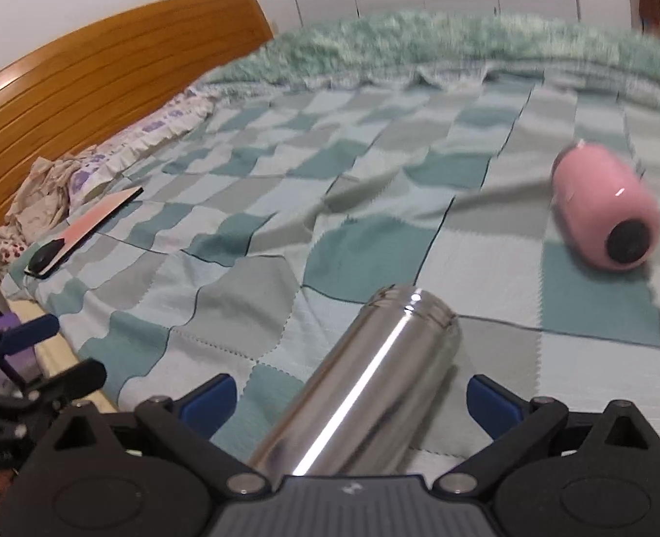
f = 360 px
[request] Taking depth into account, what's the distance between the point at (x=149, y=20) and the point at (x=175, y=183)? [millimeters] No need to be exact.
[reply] 1212 mm
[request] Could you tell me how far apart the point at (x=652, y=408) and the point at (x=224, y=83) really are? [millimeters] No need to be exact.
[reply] 1354 mm
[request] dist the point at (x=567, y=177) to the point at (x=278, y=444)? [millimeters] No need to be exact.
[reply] 307 mm
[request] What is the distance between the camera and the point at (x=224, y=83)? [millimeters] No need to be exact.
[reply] 1122 mm
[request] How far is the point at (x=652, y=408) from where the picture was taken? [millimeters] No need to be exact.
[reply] 141 mm
